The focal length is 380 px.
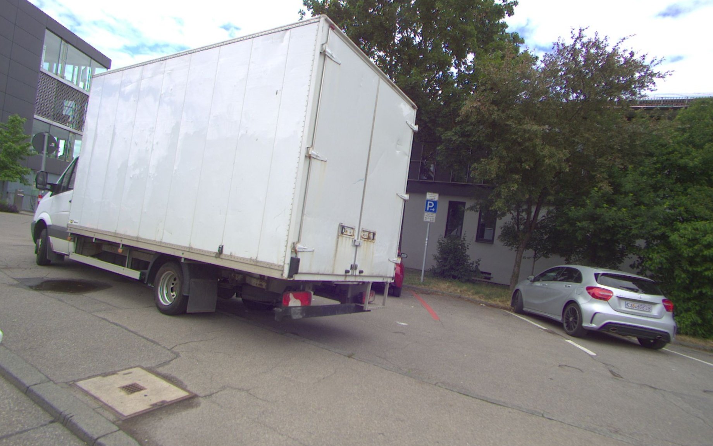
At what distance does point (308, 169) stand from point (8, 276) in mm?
5882

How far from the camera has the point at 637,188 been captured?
10.0m

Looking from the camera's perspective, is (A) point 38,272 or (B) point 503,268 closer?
(A) point 38,272

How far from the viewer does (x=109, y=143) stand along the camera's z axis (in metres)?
5.98

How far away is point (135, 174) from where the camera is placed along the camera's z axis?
5.45 meters

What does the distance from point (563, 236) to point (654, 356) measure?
22.8 ft

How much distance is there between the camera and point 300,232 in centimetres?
380

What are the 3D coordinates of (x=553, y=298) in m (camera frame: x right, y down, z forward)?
(4.38, 1.62, 8.42)

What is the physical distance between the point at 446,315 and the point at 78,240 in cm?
687

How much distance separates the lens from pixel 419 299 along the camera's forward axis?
9.59 m

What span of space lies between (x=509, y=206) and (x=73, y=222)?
12.0 m

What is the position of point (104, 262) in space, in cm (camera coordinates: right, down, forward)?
(-459, 69, 701)

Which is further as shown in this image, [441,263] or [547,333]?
[441,263]

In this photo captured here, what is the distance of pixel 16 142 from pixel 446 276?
82.9 feet

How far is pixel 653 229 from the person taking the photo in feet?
32.4

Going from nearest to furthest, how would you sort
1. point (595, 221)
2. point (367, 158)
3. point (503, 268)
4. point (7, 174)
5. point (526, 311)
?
point (367, 158)
point (526, 311)
point (595, 221)
point (503, 268)
point (7, 174)

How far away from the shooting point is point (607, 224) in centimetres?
986

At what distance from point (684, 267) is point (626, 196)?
2.43 meters

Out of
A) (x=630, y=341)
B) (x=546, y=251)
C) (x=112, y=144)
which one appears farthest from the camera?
(x=546, y=251)

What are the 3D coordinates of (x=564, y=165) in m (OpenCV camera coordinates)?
(5.58, -1.47, 10.21)

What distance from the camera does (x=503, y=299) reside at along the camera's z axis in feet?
40.6

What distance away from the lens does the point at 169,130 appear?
5117mm

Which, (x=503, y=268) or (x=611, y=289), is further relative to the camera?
(x=503, y=268)
